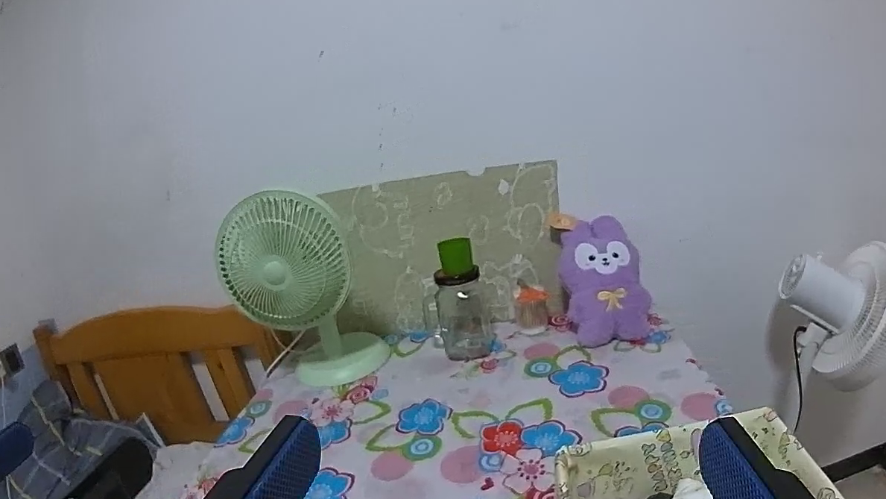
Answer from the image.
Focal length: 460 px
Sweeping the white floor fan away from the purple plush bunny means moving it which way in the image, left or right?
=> right
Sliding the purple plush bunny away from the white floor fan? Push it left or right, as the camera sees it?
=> left
